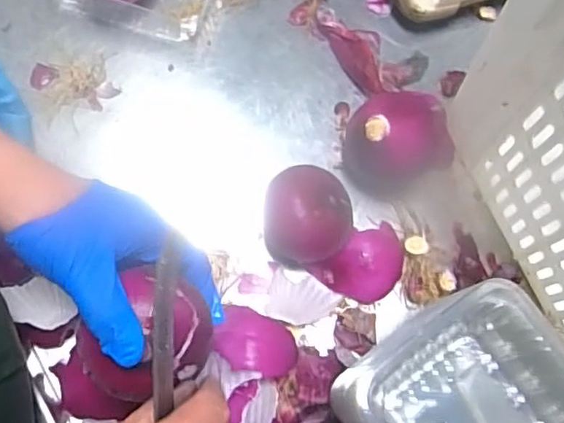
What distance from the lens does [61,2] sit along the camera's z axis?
552mm

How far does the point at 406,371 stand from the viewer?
15.82 inches

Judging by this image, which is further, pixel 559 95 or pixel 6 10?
pixel 6 10

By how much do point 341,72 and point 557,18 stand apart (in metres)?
0.25

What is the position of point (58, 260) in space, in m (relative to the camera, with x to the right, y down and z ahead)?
(-0.116, 0.026, 0.301)

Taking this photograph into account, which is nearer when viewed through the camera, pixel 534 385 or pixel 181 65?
pixel 534 385

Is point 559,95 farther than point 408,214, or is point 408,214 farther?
point 408,214

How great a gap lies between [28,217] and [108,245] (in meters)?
0.04

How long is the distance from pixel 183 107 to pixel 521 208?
0.990 ft

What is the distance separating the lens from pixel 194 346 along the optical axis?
329 millimetres

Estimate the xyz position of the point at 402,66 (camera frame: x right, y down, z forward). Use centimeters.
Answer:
(11.5, -14.0, 56.5)

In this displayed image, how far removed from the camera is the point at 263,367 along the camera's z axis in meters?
0.45

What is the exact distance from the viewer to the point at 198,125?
0.54 m

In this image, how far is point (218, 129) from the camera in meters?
0.54

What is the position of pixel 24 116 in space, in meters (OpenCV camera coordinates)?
(-0.155, -0.057, 0.350)

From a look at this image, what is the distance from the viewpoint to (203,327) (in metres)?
0.34

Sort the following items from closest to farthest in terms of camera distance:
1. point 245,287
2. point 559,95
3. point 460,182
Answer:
point 559,95 → point 245,287 → point 460,182

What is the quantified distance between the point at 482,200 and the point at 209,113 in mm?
260

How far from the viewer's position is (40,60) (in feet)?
1.77

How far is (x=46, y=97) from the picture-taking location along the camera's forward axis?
53.1cm

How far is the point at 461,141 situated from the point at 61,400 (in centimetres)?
40.5

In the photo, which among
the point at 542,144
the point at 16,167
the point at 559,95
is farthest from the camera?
the point at 542,144

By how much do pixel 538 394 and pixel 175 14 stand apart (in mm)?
446
